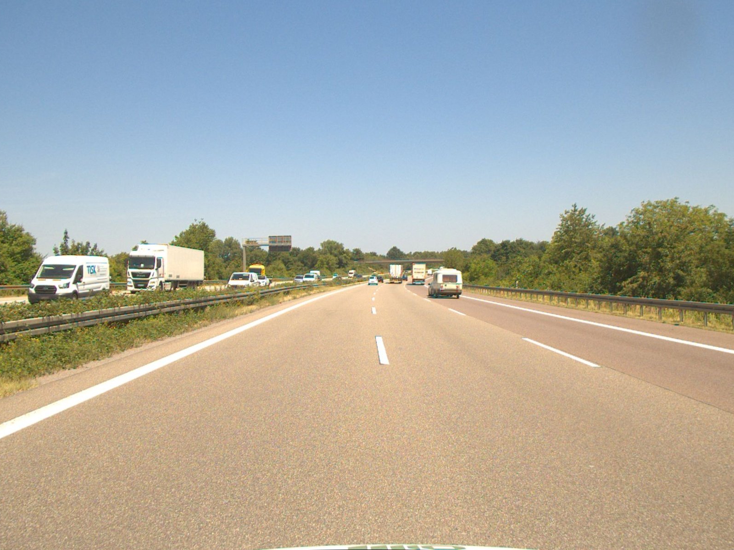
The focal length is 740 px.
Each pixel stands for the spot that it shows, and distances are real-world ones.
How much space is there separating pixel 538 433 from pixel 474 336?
1210 cm

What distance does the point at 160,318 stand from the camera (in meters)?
20.7

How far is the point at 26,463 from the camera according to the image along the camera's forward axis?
6035 millimetres

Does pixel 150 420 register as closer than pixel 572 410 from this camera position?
Yes

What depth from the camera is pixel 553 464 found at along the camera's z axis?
613cm

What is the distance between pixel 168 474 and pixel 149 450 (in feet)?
2.73

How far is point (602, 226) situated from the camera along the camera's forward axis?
63752mm

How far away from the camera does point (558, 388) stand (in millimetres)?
10331

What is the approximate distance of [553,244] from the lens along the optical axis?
6501cm

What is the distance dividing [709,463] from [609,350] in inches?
392

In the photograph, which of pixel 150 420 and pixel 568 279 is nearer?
pixel 150 420

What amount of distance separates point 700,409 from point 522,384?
2664mm

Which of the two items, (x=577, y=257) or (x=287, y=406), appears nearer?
(x=287, y=406)

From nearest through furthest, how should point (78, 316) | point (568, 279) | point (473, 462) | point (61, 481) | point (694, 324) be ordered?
1. point (61, 481)
2. point (473, 462)
3. point (78, 316)
4. point (694, 324)
5. point (568, 279)

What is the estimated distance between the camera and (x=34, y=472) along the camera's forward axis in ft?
18.8

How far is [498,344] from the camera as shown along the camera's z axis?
17057 millimetres

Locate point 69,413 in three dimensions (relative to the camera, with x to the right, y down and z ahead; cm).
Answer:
(-327, 146, 816)

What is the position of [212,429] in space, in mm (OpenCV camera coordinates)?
(-1535, 1467, 7383)

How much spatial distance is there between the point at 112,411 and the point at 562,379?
6.63 m

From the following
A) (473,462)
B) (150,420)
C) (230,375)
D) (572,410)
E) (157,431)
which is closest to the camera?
(473,462)

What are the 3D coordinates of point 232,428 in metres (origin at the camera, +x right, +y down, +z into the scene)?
(-1.34, 1.46, 7.39)

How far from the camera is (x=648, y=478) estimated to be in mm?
5739

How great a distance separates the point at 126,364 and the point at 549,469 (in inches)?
347
